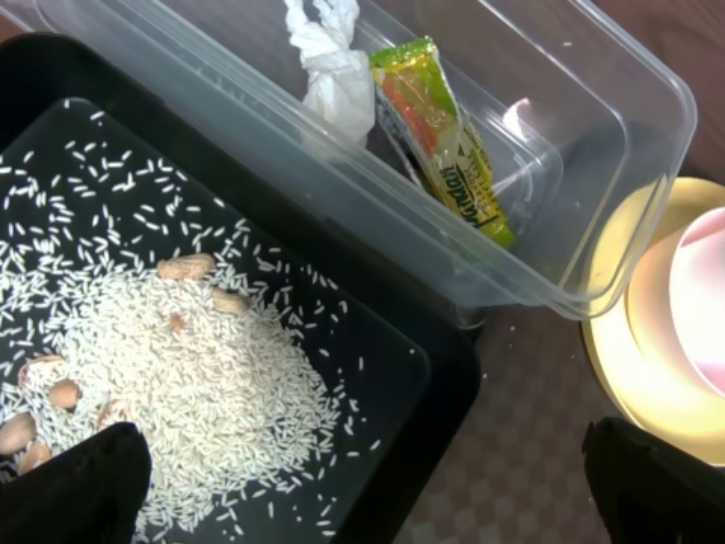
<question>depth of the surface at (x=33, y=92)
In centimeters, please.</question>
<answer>Approximately 23.5 centimeters.</answer>
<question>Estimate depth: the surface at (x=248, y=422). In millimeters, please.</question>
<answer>Depth: 247 millimeters.</answer>
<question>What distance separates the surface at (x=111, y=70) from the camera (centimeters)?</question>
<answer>Depth: 22.7 centimeters.</answer>
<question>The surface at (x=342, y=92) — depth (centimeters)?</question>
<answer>It's about 25.3 centimeters away.</answer>
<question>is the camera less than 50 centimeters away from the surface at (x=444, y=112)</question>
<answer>yes</answer>
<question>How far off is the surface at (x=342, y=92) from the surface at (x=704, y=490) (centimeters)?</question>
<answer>It's about 23.1 centimeters.</answer>
